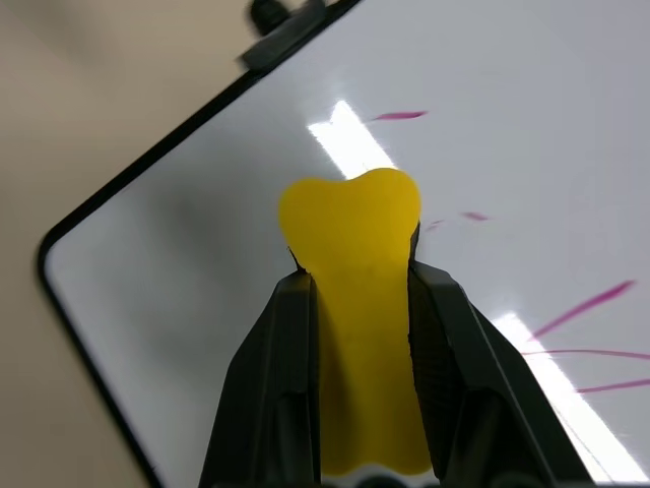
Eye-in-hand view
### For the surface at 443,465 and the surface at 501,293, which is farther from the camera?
Given the surface at 443,465 and the surface at 501,293, the farther one from the lens is the surface at 501,293.

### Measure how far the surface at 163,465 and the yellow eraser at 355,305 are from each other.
The vector from the surface at 163,465 to the yellow eraser at 355,305 has a length of 7.0 centimetres.

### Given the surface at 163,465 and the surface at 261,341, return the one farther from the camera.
Comparing the surface at 163,465 with the surface at 261,341, the object at greater depth is the surface at 163,465.

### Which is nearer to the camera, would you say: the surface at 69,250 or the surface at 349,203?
Checking the surface at 69,250 against the surface at 349,203, the one with less depth is the surface at 349,203.

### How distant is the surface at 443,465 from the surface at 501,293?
A straight line from the surface at 501,293 to the surface at 443,465 would be 5.0 centimetres long.

